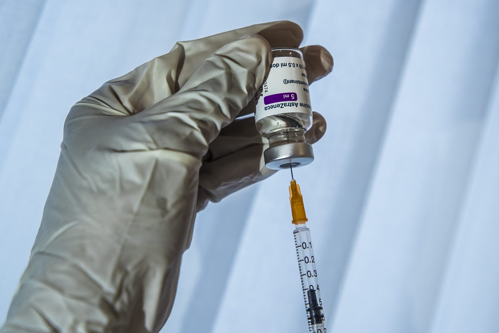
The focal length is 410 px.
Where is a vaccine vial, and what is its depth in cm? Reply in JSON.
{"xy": [285, 111], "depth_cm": 15.9}
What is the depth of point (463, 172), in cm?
22.2
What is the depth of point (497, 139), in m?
0.221
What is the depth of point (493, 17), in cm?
22.2
